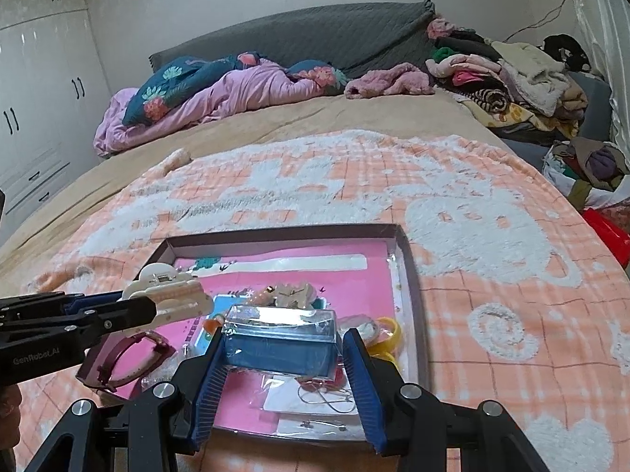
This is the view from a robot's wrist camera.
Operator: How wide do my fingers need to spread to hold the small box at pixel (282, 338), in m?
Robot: Looks like 0.024 meters.
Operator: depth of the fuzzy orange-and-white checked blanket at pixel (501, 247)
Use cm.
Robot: Close to 28.2 centimeters.
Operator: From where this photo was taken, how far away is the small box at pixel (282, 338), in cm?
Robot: Roughly 10.0 centimeters from the viewpoint.
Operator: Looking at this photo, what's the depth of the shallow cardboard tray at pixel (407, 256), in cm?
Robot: The camera is 26.5 centimeters from the shallow cardboard tray at pixel (407, 256).
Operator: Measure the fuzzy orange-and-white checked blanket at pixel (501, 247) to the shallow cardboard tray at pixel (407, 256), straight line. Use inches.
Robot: About 5.8 inches, straight-line.
